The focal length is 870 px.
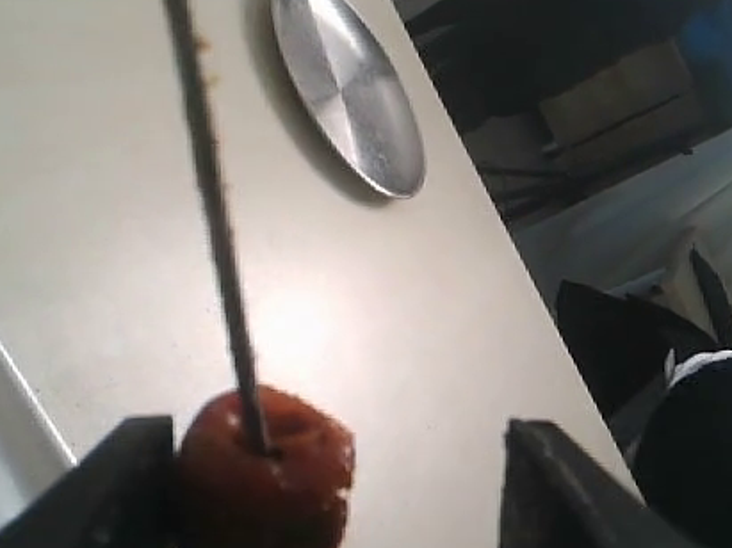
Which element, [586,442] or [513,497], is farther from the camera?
[586,442]

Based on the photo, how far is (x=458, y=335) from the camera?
69.1cm

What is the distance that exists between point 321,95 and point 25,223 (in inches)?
12.79

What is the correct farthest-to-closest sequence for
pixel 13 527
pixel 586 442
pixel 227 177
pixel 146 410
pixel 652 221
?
pixel 652 221 > pixel 586 442 > pixel 227 177 > pixel 146 410 > pixel 13 527

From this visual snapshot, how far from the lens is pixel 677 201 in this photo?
1.97 metres

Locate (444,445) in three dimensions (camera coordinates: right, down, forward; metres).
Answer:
(0.053, 0.116, 0.597)

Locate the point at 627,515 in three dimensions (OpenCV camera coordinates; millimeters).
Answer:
(27, 25, 92)

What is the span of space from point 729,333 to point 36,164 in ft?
5.35

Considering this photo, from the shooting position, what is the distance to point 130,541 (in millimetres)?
96

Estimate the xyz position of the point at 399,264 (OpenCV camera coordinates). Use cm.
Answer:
(2.5, -0.7, 65.1)

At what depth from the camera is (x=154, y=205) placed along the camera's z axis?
0.44 meters

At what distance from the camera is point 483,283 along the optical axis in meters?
0.78

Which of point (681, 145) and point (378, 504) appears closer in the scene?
point (378, 504)

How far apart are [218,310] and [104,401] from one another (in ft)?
0.32

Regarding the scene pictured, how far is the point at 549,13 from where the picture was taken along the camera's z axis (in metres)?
1.53

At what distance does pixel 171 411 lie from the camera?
39.4cm

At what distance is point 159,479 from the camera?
0.11 meters

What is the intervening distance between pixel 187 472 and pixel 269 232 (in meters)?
0.41

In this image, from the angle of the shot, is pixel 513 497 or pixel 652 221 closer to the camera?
pixel 513 497

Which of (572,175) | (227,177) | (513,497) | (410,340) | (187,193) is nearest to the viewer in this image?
(513,497)

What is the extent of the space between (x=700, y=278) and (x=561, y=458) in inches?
71.84

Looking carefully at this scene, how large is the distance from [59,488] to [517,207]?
7.193 feet

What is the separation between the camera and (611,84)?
350.0 centimetres
